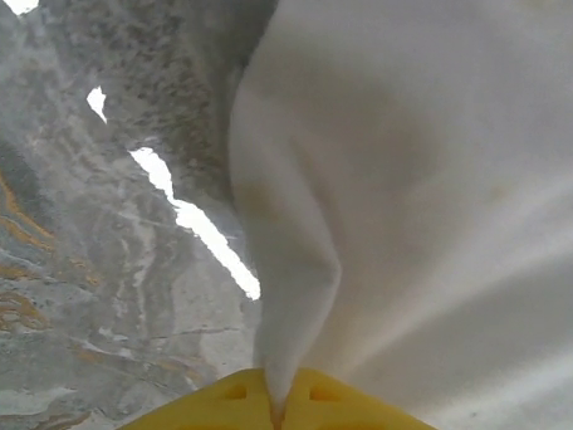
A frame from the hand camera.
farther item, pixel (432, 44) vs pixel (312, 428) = pixel (432, 44)
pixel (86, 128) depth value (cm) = 9.1
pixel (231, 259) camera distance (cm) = 11.3
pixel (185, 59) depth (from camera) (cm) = 8.5
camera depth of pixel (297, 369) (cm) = 8.9
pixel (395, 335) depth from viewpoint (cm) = 13.3
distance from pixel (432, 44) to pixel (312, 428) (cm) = 6.9
